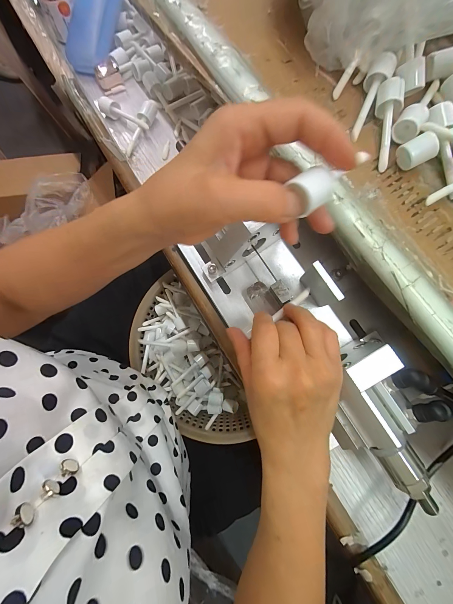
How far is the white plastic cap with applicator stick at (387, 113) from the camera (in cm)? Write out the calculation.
Edges: (392, 77), (381, 173)
True size ≈ 8.3 cm
Size in pixels = √((392 − 381)² + (173 − 77)²) = 97 px
Focal length ≈ 250 px
Distance from the camera = focal length × true size / size in pixels = 250 × 8.3 / 97 = 21.4 cm
